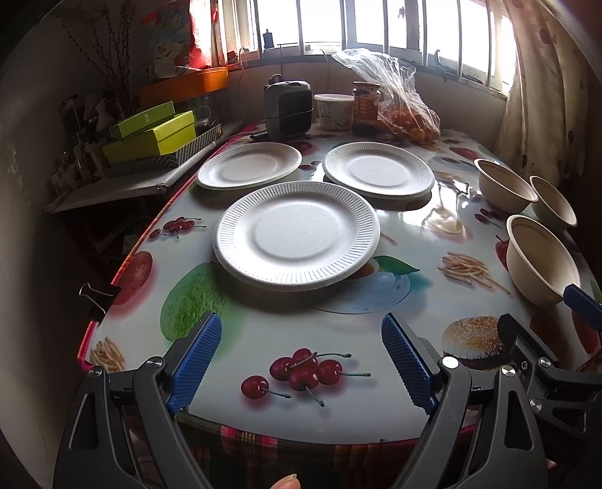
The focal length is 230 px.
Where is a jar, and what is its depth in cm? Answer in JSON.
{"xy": [367, 94], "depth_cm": 41.2}
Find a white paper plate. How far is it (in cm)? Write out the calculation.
Position in the image: (289, 235)
Edge pixels: (214, 235), (379, 235)
Size in pixels = 379 - 214 = 165 px
Actual size ≈ 16.9 cm
Distance = focal length * actual size / size in pixels = 230 * 16.9 / 165 = 23.6 cm
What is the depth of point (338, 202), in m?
0.273
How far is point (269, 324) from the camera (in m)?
0.174
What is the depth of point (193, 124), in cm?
50.0
